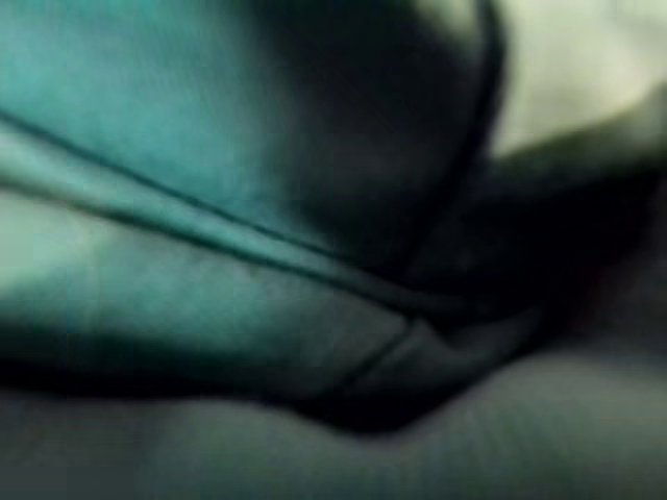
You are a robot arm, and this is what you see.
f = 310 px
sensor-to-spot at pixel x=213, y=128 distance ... 2in
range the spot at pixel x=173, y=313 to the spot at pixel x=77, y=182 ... 1in
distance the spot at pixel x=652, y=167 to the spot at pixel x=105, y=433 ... 4in
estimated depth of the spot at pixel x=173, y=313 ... 2in
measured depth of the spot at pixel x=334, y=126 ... 2in
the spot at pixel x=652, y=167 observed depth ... 2in
